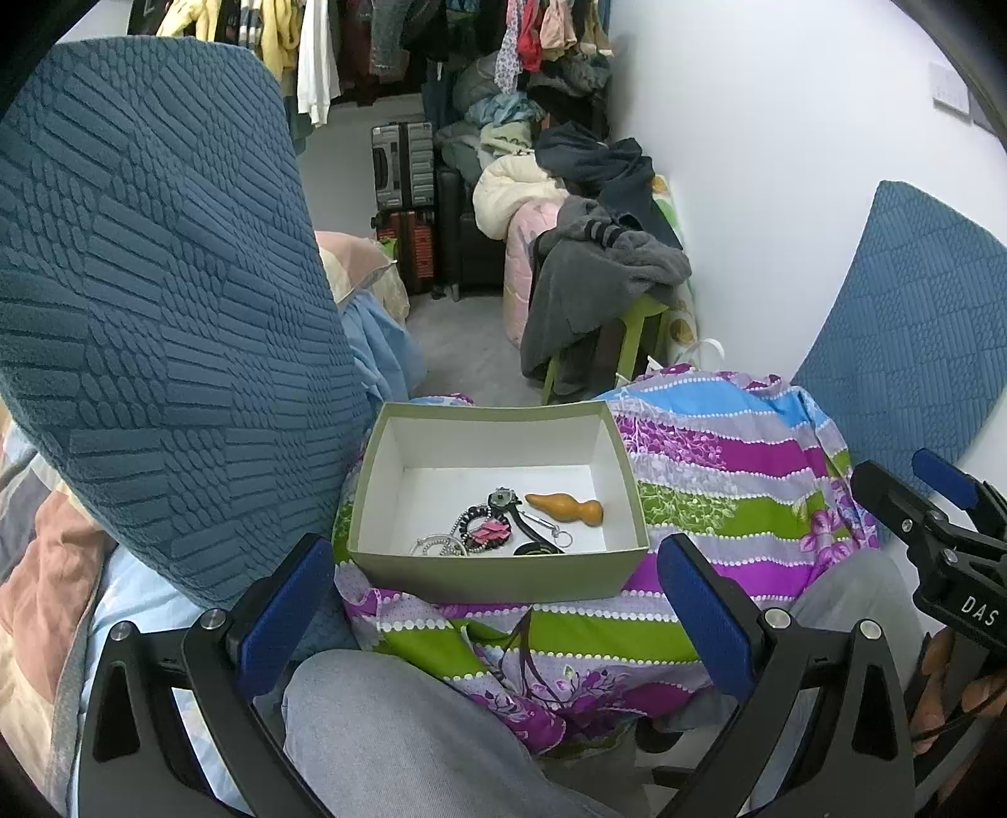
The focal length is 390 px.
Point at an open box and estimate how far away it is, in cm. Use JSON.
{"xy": [498, 576], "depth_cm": 30.5}
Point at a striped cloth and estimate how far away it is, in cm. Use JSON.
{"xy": [724, 498], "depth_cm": 44.8}
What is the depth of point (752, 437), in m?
0.525
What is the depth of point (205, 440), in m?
0.187
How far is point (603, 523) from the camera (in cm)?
41.4
